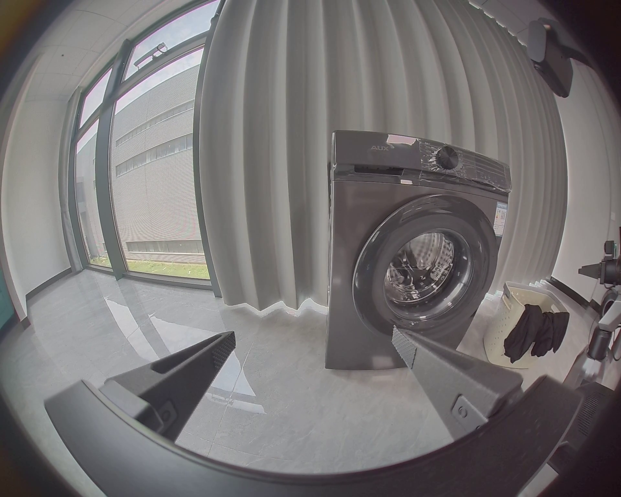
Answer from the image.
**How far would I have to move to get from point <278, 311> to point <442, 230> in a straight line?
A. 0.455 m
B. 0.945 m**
B

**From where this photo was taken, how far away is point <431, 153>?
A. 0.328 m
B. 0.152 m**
A

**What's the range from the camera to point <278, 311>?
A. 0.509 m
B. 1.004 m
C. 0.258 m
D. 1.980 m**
B

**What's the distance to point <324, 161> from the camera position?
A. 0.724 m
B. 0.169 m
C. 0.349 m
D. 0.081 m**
A

